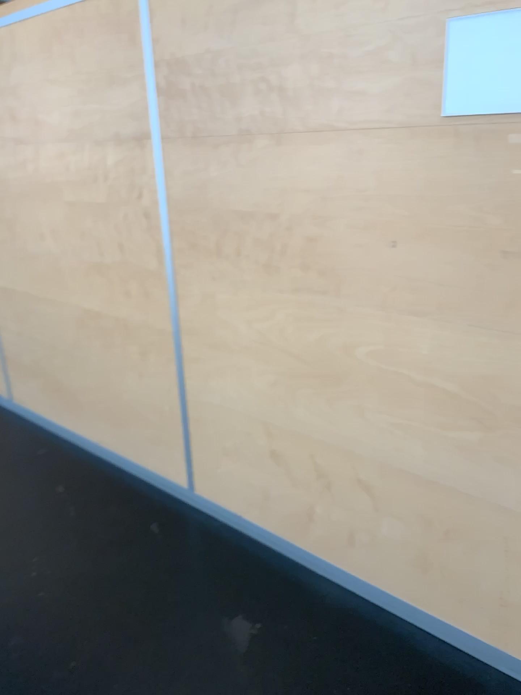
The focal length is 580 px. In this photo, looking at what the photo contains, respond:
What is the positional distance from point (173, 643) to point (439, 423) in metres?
1.12

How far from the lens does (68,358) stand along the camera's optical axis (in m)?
2.85

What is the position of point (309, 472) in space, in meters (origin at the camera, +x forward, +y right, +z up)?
(2.02, 0.17, -0.46)

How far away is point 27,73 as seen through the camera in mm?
2414

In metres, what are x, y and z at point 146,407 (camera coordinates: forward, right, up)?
(2.55, -0.49, -0.29)

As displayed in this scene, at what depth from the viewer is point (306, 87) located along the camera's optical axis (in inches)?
63.1

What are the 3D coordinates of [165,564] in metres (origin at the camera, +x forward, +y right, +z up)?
(2.25, -0.36, -0.87)

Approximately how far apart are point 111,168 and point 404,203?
121cm

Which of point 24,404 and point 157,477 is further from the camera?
point 24,404

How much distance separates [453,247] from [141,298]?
4.31 ft

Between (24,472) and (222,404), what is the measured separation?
1.32 m

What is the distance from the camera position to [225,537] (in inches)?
93.8

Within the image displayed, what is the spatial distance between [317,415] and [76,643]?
3.58ft

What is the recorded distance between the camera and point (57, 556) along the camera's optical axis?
7.62ft

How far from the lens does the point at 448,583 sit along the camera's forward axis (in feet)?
5.84

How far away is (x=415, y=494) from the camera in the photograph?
5.77 ft

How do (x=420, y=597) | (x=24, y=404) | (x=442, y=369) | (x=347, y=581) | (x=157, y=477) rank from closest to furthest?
(x=442, y=369)
(x=420, y=597)
(x=347, y=581)
(x=157, y=477)
(x=24, y=404)

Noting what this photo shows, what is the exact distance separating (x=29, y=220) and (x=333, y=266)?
1.65 metres

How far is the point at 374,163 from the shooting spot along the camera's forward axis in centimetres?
154

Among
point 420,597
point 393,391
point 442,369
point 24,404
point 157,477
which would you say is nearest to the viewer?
point 442,369

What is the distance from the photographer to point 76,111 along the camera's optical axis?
2.27 metres

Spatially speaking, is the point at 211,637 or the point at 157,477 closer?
the point at 211,637
